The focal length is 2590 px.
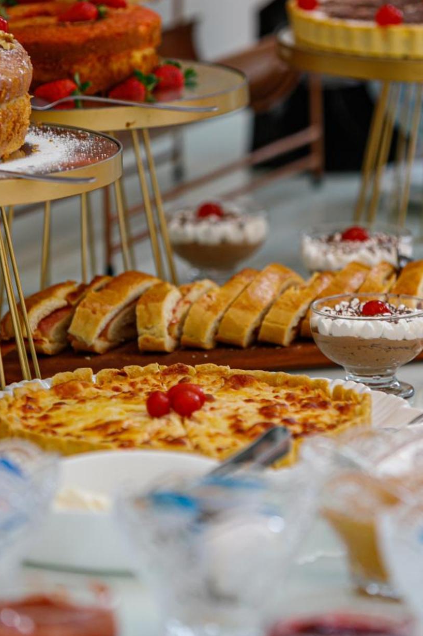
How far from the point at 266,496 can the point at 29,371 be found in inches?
77.2

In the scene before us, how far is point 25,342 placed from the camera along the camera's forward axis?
459cm

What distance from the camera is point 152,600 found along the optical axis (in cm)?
290

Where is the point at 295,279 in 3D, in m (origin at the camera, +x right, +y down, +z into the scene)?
(0.15, -0.07, 4.80)

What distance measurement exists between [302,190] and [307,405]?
4556 mm

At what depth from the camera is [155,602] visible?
2584mm

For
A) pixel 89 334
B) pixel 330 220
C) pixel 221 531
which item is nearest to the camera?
pixel 221 531

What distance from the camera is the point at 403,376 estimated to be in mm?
4552

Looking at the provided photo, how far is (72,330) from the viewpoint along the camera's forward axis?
14.9 ft

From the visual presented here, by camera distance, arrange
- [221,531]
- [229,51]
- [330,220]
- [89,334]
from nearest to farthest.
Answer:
[221,531] → [89,334] → [330,220] → [229,51]

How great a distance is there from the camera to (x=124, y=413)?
3.51m

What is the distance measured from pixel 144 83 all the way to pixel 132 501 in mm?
2392

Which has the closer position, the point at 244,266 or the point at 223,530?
the point at 223,530

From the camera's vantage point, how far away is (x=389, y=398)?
3655mm

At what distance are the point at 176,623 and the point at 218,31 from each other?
7431 millimetres

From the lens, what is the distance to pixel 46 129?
4198mm

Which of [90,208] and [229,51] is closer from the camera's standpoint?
[90,208]

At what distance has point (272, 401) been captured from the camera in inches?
142

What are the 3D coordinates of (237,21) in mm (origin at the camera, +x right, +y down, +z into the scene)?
(102, -1162, 10148)

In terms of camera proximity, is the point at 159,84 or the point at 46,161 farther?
the point at 159,84

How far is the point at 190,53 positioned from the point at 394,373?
405cm

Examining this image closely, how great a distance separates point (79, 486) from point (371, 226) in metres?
2.72

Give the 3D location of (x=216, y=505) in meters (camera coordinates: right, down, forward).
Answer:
(0.01, 0.18, 2.44)
